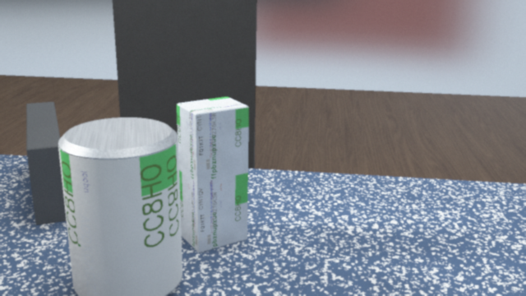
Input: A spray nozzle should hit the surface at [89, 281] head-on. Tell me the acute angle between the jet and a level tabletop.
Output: roughly 0 degrees
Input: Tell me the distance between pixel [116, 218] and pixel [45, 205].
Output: roughly 0.160 meters
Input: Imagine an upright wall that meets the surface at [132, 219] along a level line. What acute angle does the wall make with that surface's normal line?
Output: roughly 90 degrees
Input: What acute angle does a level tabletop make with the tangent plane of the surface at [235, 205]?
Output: roughly 90 degrees
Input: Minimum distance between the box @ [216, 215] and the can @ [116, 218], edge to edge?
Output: roughly 0.023 meters
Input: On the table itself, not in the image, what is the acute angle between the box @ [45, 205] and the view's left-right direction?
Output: roughly 69 degrees
